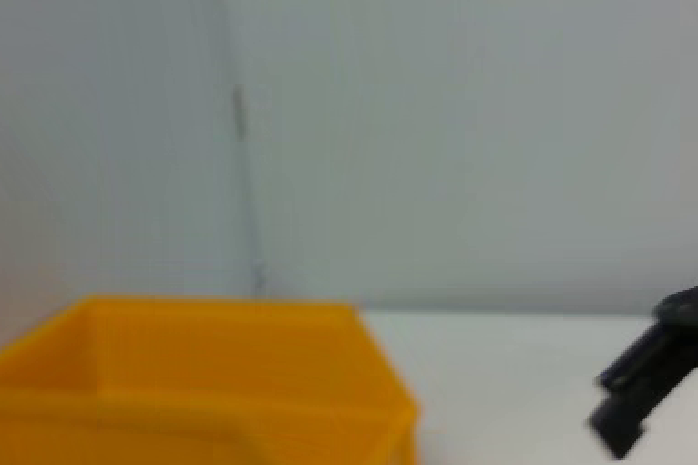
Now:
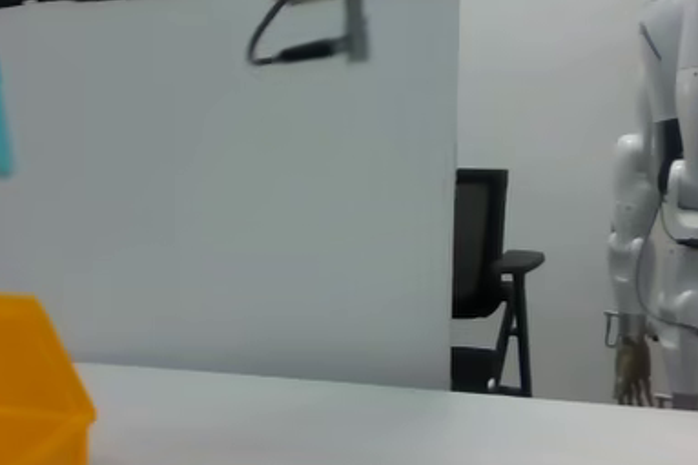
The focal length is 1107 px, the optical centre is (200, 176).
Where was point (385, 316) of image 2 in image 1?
[686, 249]
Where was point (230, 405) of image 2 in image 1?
[533, 359]
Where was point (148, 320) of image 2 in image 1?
[432, 267]
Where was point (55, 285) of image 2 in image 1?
[336, 240]
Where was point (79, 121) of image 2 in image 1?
[343, 80]
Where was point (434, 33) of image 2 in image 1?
out of view
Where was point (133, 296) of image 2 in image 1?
[415, 245]
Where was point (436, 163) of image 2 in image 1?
out of view
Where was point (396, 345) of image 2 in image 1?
out of view
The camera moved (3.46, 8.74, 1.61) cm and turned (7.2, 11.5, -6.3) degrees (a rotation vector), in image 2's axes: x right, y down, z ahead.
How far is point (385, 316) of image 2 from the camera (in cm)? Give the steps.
Same point in image 1: (686, 249)
Lens distortion: small
With the camera's turn undone = (686, 249) rotated by (-7.2, -11.5, 6.3) degrees = (428, 421)
Shift in y = 421 - 316 = 105 px
Pixels from centre = 421 - 176 = 245 px
Depth = (focal length × move down - pixels from centre × move ahead) / shift = (1107 × 8.74 - 245 × 1.61) / 105 = (9675.18 - 394.45) / 105 = 9280.73 / 105 = 88.4 cm
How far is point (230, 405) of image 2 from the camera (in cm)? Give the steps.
Same point in image 1: (533, 359)
Lens distortion: small
With the camera's turn undone = (533, 359) rotated by (-7.2, -11.5, 6.3) degrees = (279, 520)
Shift in y = 520 - 405 = 115 px
Pixels from centre = 520 - 176 = 344 px
Depth = (focal length × move down - pixels from centre × move ahead) / shift = (1107 × 8.74 - 344 × 1.61) / 115 = (9675.18 - 553.84) / 115 = 9121.34 / 115 = 79.3 cm
